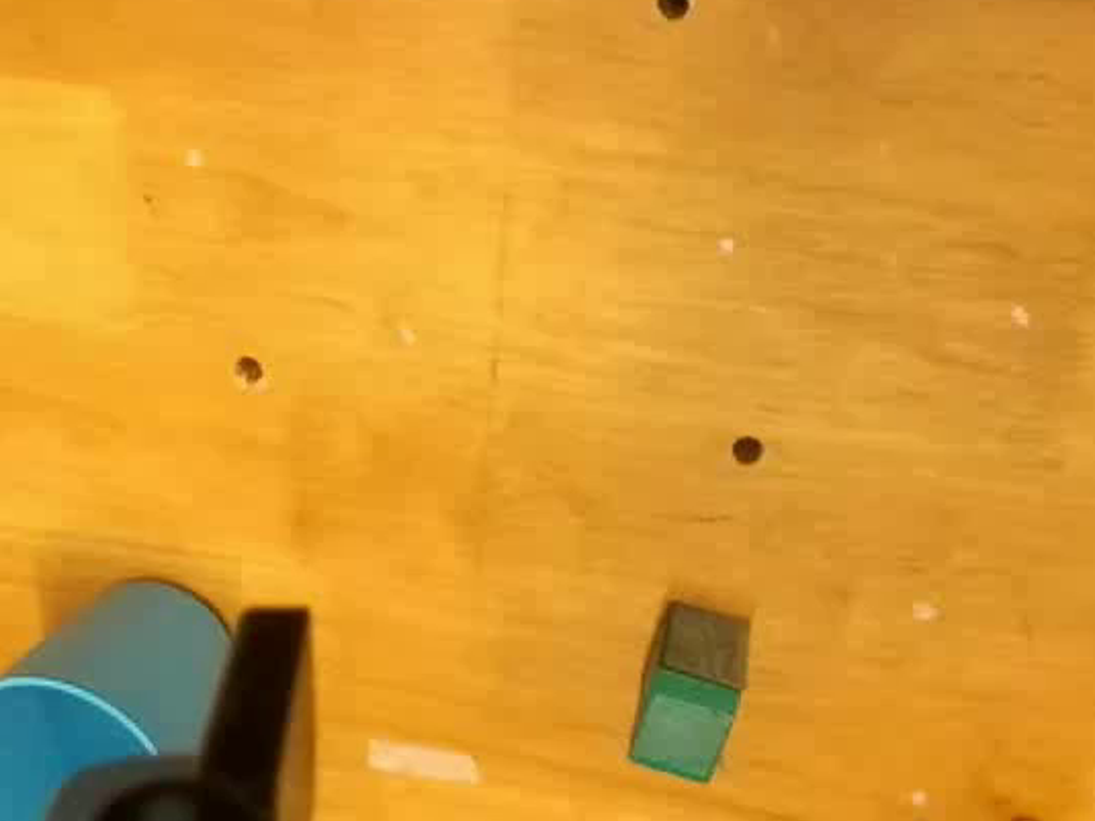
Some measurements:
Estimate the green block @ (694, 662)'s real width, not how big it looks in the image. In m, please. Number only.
0.030
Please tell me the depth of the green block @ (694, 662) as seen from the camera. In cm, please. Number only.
47.3
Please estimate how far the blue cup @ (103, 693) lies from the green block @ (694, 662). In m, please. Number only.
0.184
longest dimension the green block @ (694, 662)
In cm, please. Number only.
5.3
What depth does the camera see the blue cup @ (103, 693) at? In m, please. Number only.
0.463
